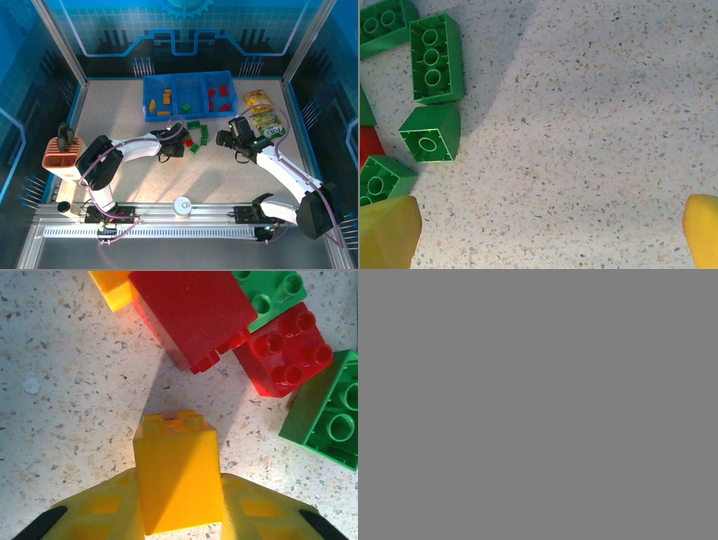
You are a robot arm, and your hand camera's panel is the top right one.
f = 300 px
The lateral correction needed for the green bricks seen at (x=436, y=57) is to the left.
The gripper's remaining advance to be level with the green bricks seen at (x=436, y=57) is 15.5 cm.
